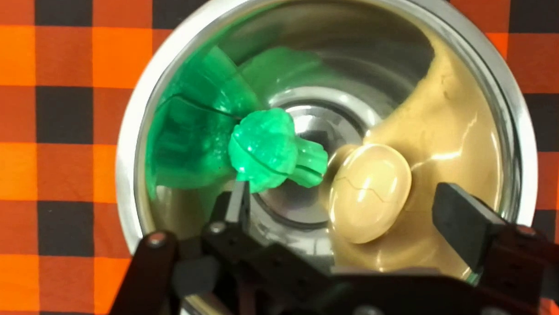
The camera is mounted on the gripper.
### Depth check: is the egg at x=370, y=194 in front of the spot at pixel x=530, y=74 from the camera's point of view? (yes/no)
yes

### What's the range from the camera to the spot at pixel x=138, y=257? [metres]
0.099 m

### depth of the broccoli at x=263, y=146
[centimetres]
18.5 cm

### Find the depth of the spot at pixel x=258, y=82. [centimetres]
21.4 cm

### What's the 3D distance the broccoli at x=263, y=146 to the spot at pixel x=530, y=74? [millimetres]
196 mm

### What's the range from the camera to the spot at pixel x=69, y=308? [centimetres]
24.9 cm

